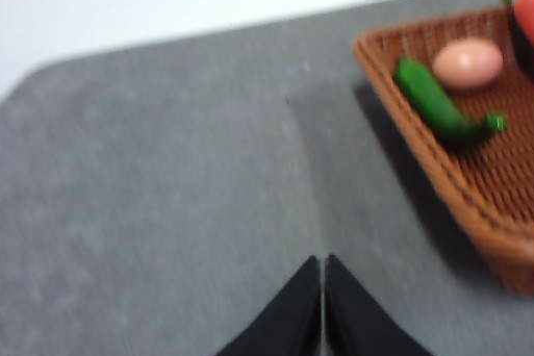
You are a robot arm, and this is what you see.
Question: Measure the width of the egg located at (x=468, y=62) from the image. In mm, please. No need to be exact. Don't use digits.
Answer: fifty-nine millimetres

